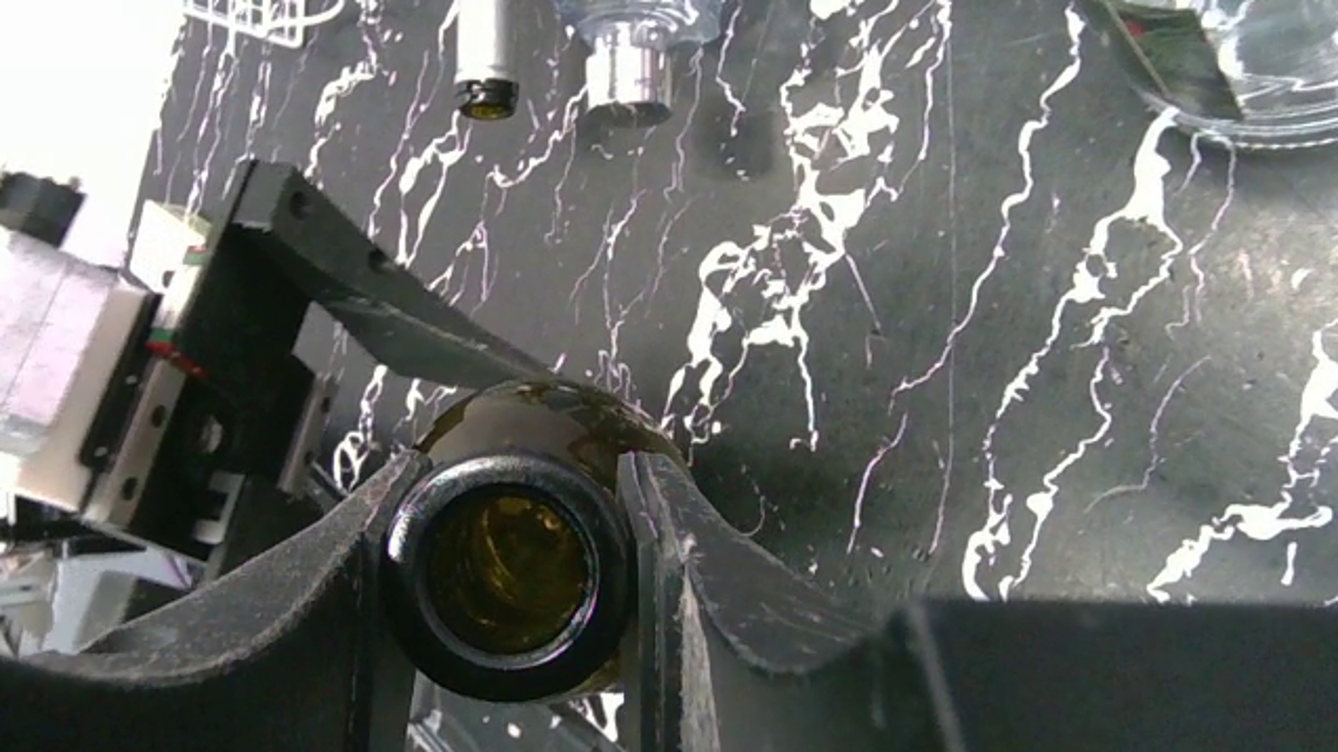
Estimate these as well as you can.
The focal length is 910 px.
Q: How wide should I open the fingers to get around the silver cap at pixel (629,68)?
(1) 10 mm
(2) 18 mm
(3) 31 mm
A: (3) 31 mm
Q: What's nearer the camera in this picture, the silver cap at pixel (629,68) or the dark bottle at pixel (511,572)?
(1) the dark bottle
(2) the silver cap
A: (1) the dark bottle
